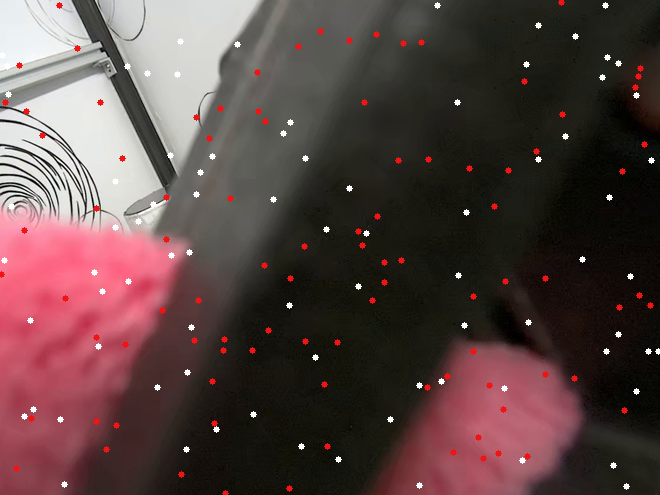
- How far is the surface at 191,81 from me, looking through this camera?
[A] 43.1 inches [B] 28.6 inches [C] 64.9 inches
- [B]
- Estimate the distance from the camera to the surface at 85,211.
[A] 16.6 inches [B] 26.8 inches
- [B]
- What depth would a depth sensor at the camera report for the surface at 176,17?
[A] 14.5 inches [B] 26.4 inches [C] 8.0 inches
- [B]
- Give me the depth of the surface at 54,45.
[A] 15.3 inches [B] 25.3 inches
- [B]
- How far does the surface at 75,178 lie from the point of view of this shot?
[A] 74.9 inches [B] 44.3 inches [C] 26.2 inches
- [C]
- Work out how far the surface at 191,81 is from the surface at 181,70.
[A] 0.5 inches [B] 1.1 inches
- [B]
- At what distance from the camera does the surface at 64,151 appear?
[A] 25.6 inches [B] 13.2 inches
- [A]
